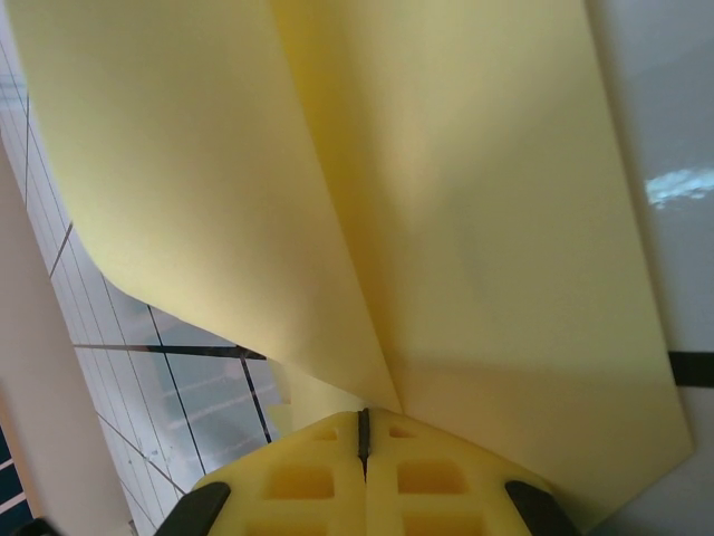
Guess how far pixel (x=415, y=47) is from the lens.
roughly 0.062 meters

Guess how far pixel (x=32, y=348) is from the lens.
roughly 0.674 meters

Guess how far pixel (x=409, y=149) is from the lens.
roughly 0.069 meters

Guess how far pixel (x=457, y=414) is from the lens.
roughly 0.077 meters

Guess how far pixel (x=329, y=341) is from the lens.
roughly 0.095 meters

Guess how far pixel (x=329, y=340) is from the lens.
roughly 0.095 meters

